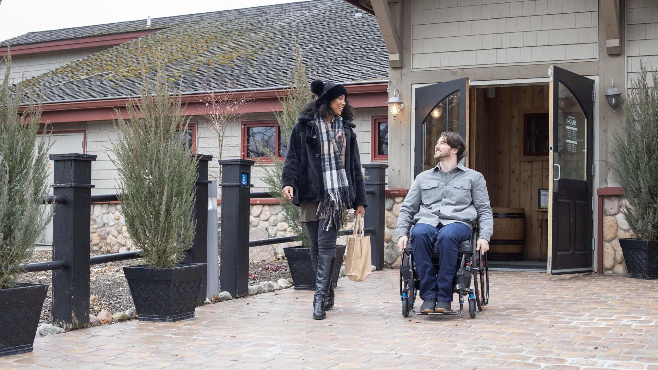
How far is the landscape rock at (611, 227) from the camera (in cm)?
785.9
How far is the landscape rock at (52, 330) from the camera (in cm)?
425.4
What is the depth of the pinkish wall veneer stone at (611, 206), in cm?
784.4
